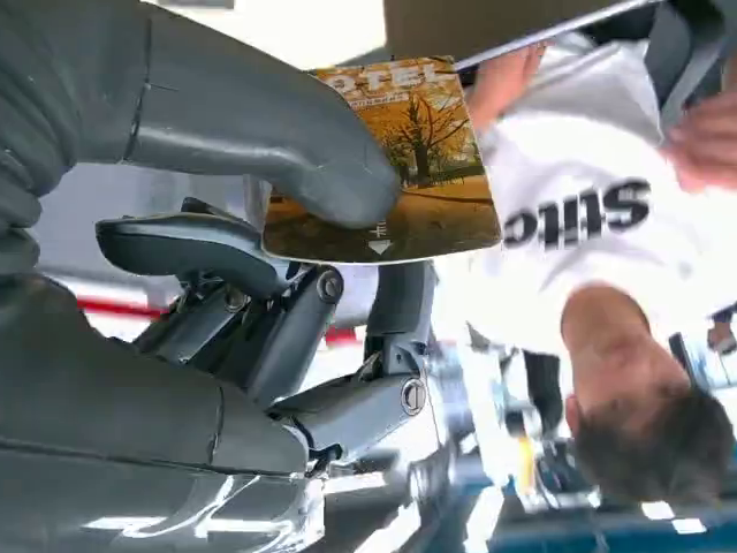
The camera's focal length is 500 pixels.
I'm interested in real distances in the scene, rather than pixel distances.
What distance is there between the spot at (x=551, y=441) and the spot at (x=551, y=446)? 41 millimetres
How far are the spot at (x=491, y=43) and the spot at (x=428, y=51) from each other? 32 millimetres
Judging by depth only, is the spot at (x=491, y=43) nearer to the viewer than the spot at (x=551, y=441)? Yep
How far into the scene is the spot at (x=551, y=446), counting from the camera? 1792 millimetres
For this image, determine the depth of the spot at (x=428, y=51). 259 millimetres
